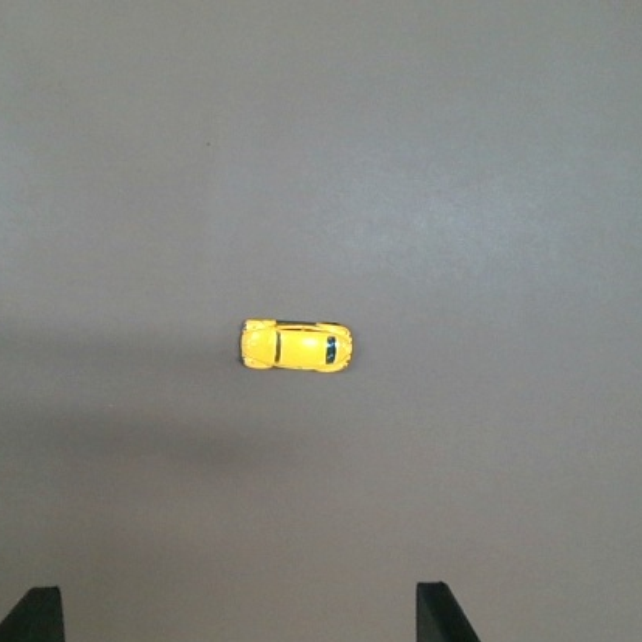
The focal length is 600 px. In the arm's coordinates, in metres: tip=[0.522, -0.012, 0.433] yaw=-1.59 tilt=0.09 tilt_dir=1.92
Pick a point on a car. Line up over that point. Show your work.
Car: pixel (296, 345)
Spot straight below the gripper: (304, 371)
Error right in the image ≈ -0.007 m
Error up in the image ≈ 0.026 m
Image right, in the arm's axes = (cos(yaw), sin(yaw)) = (cos(-1.59), sin(-1.59)) = (-0.019, -1.000)
Image up, in the arm's axes = (-sin(yaw), cos(yaw)) = (1.000, -0.019)
Move = error right · image right + error up · image up = -0.007 · (-0.019, -1.000) + 0.026 · (1.000, -0.019) = (0.026, 0.007) m
Target = tip + move = (0.522, -0.012) + (0.026, 0.007) = (0.548, -0.005) m
Length of the move = √(0.026² + 0.007²) = 0.027 m
Lined up to begin with (within 0.02 m)? 0.027 ≥ 0.02, so no
